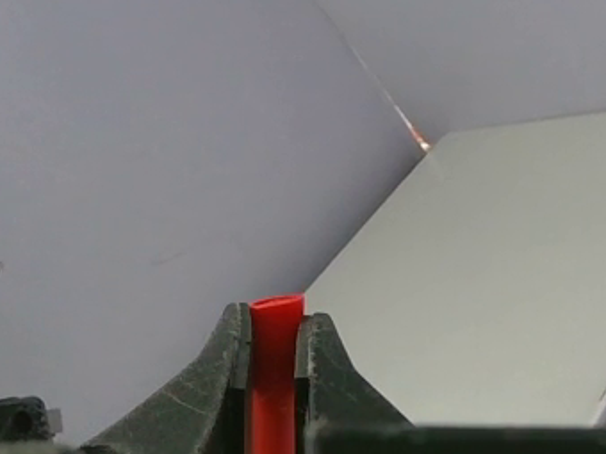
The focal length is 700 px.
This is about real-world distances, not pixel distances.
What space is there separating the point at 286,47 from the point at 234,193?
0.201 meters

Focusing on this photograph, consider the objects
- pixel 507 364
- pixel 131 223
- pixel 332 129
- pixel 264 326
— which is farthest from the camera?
pixel 332 129

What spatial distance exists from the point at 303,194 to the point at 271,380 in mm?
789

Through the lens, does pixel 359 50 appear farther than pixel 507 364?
Yes

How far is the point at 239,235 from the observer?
87.0 centimetres

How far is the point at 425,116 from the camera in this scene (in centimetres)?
95.9

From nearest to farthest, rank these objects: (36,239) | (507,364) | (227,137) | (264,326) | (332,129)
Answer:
(264,326) → (507,364) → (36,239) → (227,137) → (332,129)

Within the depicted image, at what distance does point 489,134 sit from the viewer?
2.856ft

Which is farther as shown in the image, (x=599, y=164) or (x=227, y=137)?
(x=227, y=137)

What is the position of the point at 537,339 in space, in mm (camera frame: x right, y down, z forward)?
(183, 88, 543)

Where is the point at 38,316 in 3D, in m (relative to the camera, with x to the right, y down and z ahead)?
(-0.284, 0.096, 0.752)

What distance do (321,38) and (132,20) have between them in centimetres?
25.1

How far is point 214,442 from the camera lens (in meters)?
0.080

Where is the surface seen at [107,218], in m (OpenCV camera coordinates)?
(-0.218, -0.010, 0.788)

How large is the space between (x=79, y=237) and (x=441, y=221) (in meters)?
0.400

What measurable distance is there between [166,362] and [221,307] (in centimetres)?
9.3

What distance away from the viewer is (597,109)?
2.449 ft

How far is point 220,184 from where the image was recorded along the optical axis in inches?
33.70

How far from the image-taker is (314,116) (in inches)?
36.23

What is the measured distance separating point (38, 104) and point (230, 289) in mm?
306

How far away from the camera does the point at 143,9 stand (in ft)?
2.638

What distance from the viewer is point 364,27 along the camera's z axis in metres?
0.903

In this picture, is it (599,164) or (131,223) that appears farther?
(131,223)
